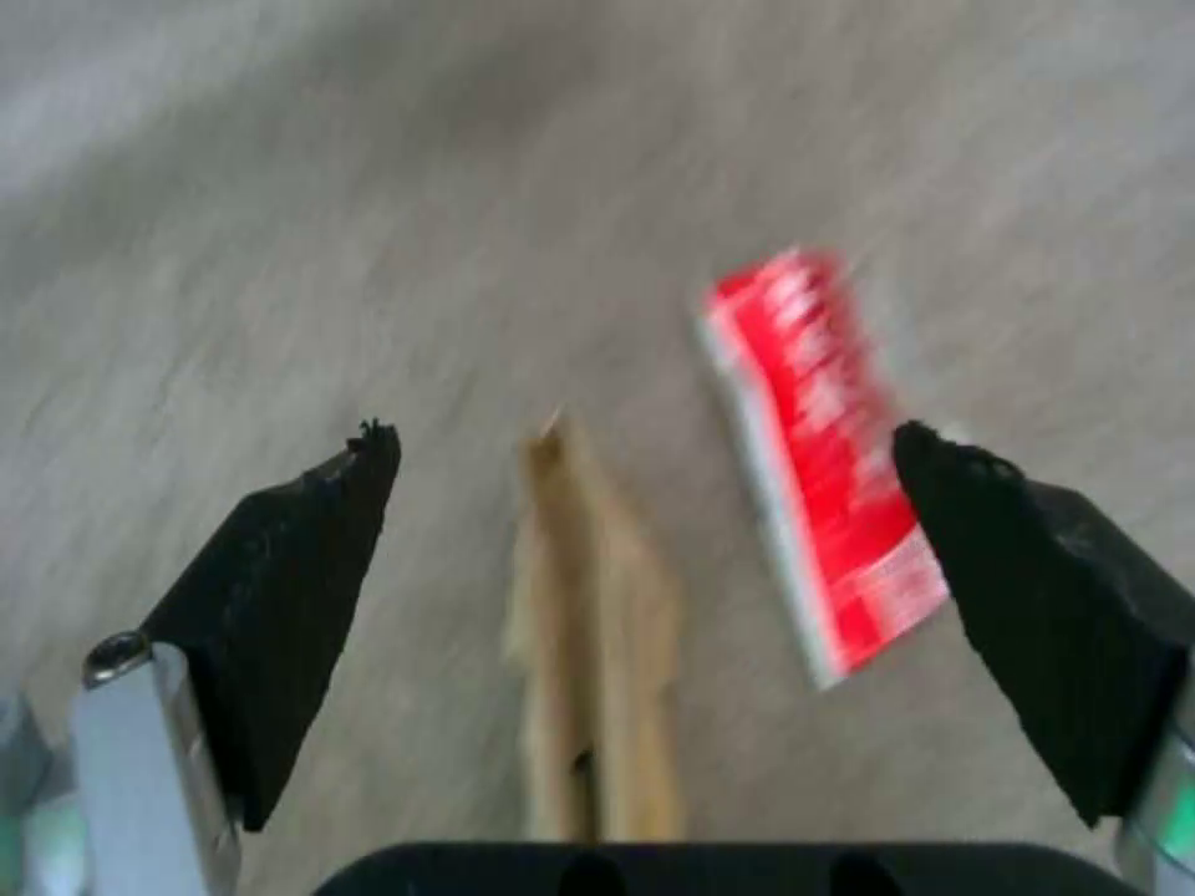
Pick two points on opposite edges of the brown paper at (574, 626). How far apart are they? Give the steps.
True size: about 7.8 cm
Edge pixels: (505, 628), (680, 624)
Size in pixels = sqrt((680 - 505)^2 + (628 - 624)^2) = 175 px
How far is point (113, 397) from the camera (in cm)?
32.3
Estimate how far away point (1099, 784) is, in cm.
7.9
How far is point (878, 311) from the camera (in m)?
0.330
